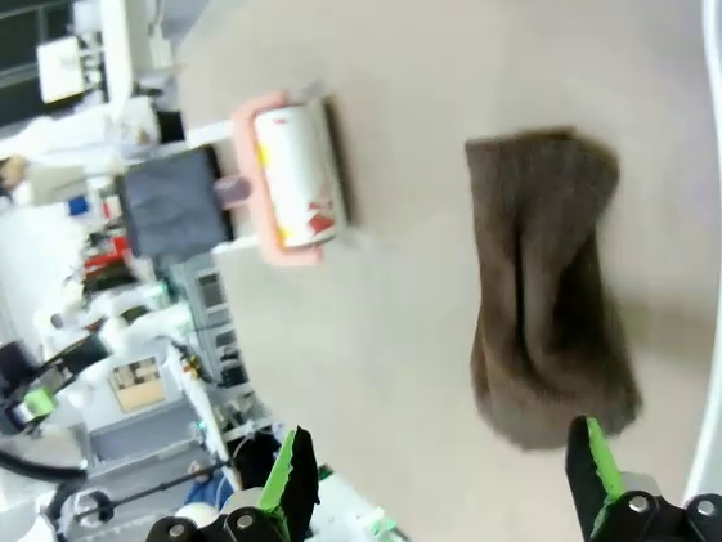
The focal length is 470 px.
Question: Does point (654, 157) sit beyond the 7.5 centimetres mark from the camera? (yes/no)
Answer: Yes

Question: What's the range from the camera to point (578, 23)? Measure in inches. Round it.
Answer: Approximately 7 inches

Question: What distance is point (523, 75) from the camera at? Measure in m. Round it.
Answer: Approximately 0.20 metres

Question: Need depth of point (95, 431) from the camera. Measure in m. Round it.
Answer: Approximately 5.00 metres

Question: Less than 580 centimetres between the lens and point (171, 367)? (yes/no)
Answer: Yes

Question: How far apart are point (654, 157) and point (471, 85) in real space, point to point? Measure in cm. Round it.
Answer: Approximately 11 centimetres

